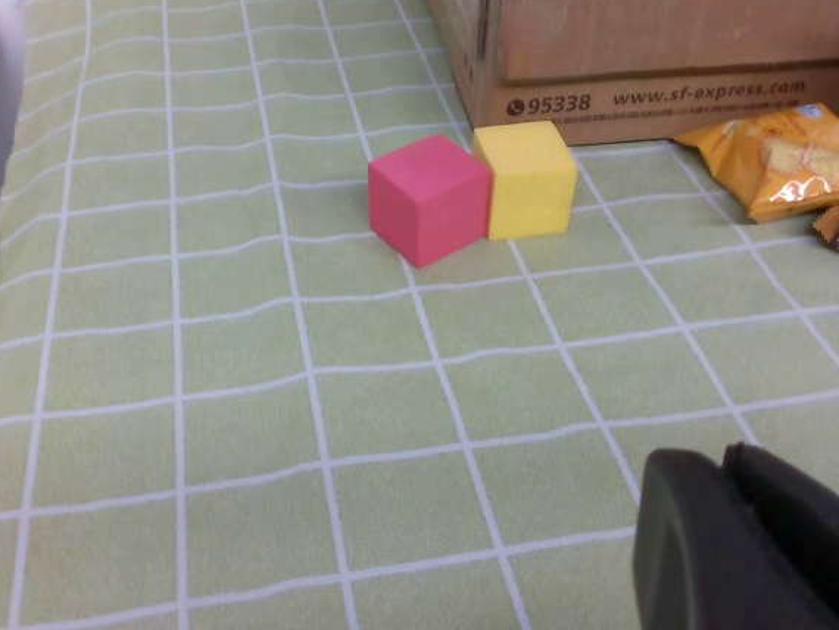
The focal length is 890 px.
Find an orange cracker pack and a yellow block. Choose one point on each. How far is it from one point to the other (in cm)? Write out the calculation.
Orange cracker pack: pixel (774, 159), depth ≈ 39.6 cm
Yellow block: pixel (530, 159), depth ≈ 37.9 cm
Offset across the image ≈ 11.1 cm
Depth offset = 39.6 − 37.9 = 1.7 cm
Total distance = √(offset across the image² + depth offset²) = √(11.1² + 1.7²) = 11.2 cm
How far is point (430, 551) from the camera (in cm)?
28.1
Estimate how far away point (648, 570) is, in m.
0.111
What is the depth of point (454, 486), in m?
0.299
